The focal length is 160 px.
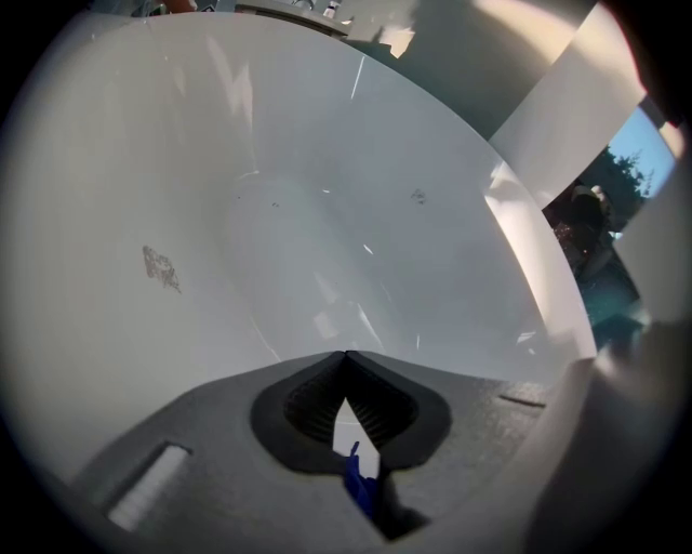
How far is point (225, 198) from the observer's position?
1.258ft

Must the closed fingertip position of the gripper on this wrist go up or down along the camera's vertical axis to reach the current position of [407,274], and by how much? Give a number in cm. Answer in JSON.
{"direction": "up", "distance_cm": 5.9}

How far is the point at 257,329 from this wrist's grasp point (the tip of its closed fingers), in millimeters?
328

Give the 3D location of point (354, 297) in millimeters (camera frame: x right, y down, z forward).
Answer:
(23, 53, 412)

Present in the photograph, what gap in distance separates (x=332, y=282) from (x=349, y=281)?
45mm

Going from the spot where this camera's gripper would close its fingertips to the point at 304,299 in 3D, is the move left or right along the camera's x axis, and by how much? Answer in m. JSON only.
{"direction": "left", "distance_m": 0.106}

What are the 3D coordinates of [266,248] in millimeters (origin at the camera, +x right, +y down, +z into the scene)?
(-204, -73, 397)

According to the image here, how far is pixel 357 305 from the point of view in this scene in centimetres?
40.8

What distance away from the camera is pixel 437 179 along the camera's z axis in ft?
1.17

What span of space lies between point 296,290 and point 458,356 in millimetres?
460

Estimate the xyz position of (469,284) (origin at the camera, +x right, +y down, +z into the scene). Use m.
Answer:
(0.319, 0.020, 0.359)

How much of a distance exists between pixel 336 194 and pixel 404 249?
268mm

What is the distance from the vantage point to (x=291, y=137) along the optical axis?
42.3 cm

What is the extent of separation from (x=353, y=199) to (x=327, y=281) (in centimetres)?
26.6

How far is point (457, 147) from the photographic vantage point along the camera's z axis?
0.30 m

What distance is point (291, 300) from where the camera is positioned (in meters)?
0.37

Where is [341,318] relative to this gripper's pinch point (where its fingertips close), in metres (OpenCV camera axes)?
(-0.018, 0.049, 0.278)

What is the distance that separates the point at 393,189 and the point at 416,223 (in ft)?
0.39

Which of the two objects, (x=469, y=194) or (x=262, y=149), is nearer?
(x=469, y=194)

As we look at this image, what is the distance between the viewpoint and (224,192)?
0.38 metres

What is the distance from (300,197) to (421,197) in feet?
1.15

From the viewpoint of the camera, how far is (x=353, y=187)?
1.538ft

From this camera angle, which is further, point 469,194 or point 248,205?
point 248,205

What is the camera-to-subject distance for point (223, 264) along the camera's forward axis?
0.35 m
